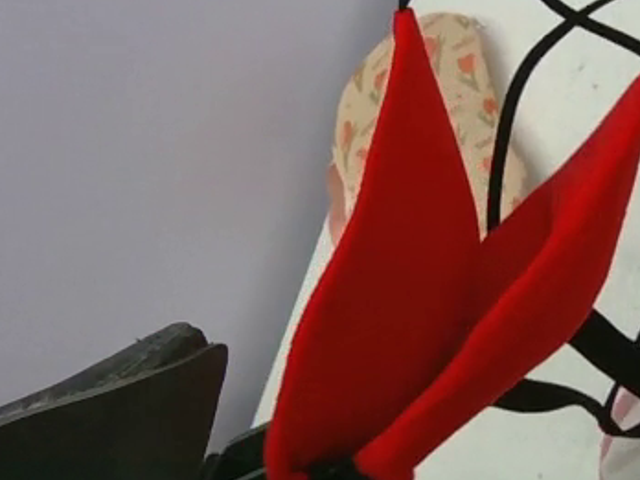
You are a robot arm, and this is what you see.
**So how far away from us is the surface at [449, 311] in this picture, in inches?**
7.9in

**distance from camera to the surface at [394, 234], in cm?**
19.2cm

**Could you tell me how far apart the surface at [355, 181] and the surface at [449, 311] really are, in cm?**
50.5cm

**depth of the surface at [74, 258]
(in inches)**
29.9in

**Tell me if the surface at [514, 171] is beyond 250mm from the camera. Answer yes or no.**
Yes

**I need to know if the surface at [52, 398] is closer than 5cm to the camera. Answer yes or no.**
No

